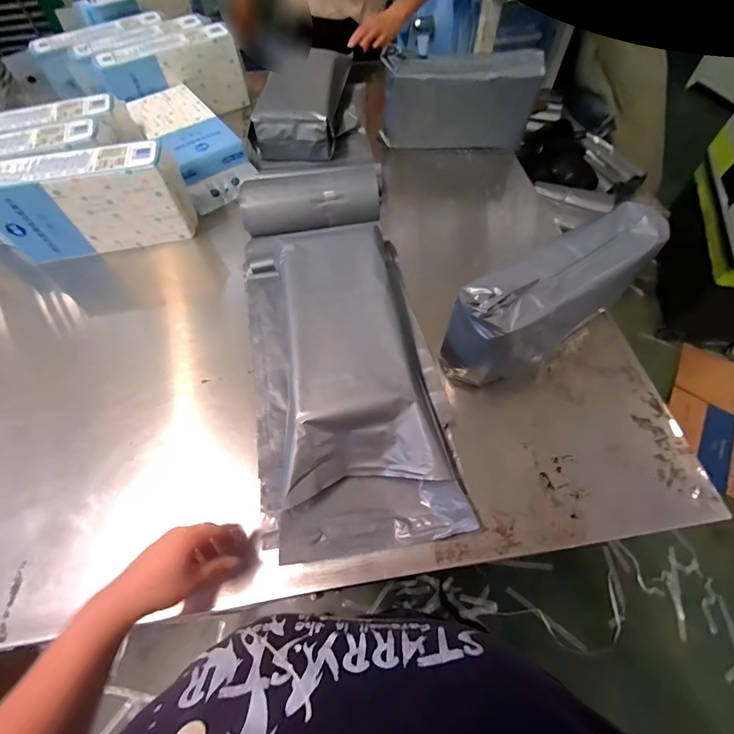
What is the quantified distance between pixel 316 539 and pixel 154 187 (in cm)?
67.1

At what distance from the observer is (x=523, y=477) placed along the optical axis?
534 mm

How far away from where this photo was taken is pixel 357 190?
74.8 centimetres

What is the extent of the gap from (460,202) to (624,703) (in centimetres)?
149.4

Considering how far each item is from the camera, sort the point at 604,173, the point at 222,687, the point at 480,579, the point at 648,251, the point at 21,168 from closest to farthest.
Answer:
the point at 222,687, the point at 648,251, the point at 21,168, the point at 480,579, the point at 604,173

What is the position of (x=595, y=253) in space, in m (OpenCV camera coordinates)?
(0.320, -0.159, 0.524)

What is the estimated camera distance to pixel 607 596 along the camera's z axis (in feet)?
4.147

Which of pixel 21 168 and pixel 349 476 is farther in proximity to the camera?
pixel 21 168

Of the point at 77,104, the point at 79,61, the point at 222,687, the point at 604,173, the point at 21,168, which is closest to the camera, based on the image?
the point at 222,687

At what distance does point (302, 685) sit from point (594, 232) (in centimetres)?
61.7

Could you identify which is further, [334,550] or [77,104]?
[77,104]

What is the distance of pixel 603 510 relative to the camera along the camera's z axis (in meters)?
0.515

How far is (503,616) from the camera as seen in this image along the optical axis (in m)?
1.206

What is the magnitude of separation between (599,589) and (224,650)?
1.475m

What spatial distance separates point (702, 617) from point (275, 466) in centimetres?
162.0

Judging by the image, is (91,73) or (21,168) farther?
(91,73)

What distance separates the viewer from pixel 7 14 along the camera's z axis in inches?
62.70

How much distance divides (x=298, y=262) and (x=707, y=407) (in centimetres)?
200.9

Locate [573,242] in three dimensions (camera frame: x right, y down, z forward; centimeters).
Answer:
(29.1, -17.6, 52.8)

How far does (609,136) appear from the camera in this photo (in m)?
1.552

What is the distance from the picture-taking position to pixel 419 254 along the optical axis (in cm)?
101.1

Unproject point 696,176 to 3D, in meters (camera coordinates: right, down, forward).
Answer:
(1.457, -0.842, 1.656)

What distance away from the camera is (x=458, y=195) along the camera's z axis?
93.2 centimetres
